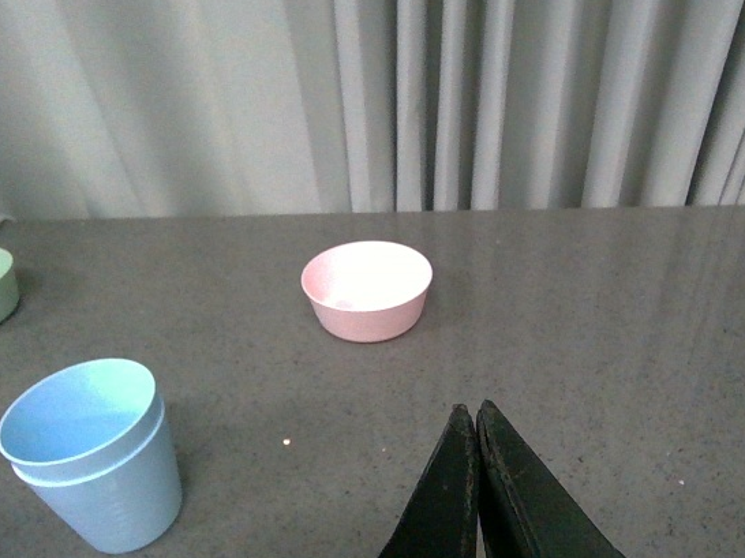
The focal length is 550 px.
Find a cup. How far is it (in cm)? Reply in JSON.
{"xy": [98, 479], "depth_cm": 28.1}
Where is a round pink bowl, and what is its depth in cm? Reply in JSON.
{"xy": [366, 288], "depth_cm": 56.1}
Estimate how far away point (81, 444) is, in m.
0.34
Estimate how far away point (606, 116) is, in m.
0.67
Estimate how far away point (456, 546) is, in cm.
6.5
